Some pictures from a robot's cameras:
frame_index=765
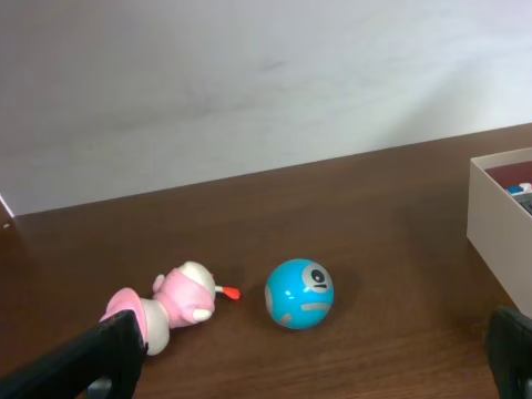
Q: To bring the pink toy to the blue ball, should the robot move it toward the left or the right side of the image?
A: Right.
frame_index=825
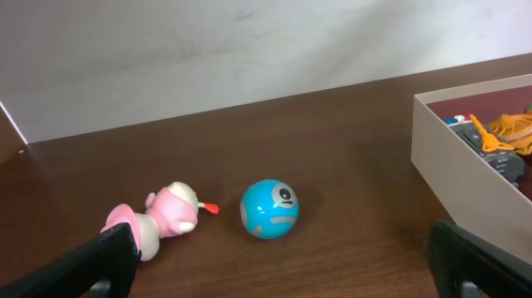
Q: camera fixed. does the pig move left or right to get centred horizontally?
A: Right.
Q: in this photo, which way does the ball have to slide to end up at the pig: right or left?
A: Left.
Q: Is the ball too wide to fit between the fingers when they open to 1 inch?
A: Yep.
